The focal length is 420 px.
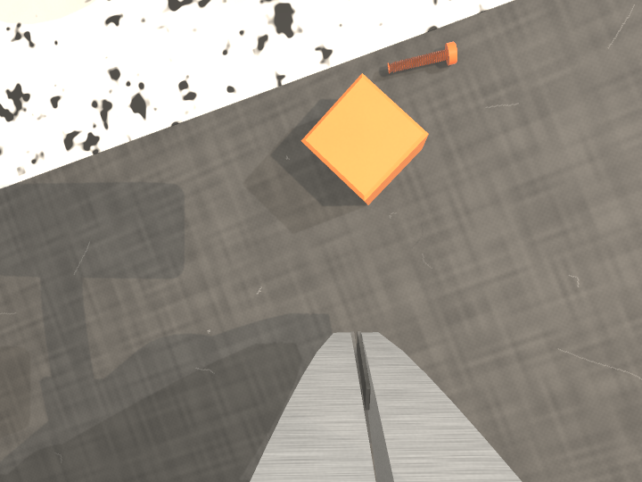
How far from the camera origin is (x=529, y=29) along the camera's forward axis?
15.4 centimetres

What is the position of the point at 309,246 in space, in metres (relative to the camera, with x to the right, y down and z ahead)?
(-0.004, 0.002, 0.169)

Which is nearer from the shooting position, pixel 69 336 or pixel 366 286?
pixel 366 286

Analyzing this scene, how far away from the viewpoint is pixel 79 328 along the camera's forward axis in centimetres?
18.7

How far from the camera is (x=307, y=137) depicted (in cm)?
13.9

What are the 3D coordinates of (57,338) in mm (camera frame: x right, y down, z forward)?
(-117, 44, 188)

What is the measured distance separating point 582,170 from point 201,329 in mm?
159

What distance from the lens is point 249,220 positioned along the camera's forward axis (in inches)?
6.80

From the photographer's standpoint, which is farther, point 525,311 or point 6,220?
point 6,220

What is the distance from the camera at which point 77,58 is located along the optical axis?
0.596 ft

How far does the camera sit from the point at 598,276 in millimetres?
153

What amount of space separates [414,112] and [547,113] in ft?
0.155

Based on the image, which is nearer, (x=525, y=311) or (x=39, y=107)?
(x=525, y=311)

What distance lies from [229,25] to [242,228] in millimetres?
82

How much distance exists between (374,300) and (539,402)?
7.1cm

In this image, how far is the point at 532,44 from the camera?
154 mm

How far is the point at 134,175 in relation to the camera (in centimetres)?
18.0
